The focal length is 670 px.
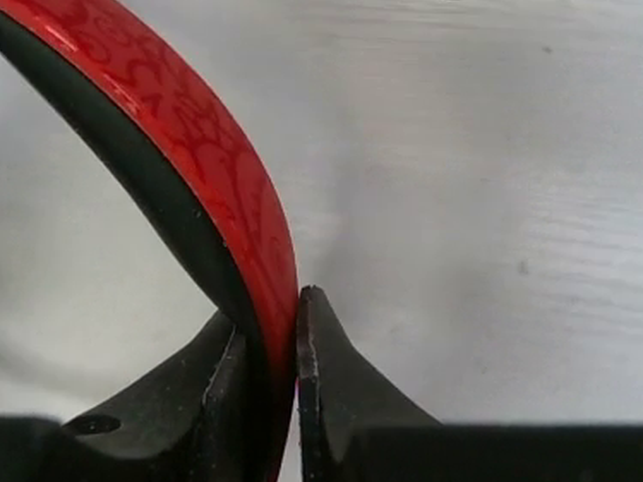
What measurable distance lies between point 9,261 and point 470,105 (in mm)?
152

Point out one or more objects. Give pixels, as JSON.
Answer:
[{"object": "red band", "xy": [139, 114]}]

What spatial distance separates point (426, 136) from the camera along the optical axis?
0.171 meters

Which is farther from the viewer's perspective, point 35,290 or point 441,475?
point 35,290

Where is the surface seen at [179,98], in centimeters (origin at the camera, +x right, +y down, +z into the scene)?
(-2.3, -2.3, 10.6)

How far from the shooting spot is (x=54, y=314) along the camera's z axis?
0.217m

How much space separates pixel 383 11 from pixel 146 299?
0.361 ft

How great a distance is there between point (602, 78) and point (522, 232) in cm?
4.2

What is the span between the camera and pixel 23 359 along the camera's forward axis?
0.226 meters

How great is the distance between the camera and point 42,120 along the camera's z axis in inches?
7.71

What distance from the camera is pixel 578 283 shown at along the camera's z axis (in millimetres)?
174

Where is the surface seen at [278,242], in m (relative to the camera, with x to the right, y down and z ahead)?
(-0.008, 0.000, 0.117)

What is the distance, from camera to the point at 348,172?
0.587 ft

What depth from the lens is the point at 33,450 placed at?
33 mm

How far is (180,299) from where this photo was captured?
204 mm

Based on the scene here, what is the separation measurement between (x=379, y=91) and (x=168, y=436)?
0.118 metres

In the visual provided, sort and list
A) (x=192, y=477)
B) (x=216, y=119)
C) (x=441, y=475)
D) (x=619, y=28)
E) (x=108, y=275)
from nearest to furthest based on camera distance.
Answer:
1. (x=441, y=475)
2. (x=192, y=477)
3. (x=216, y=119)
4. (x=619, y=28)
5. (x=108, y=275)

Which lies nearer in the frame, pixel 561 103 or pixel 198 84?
pixel 198 84
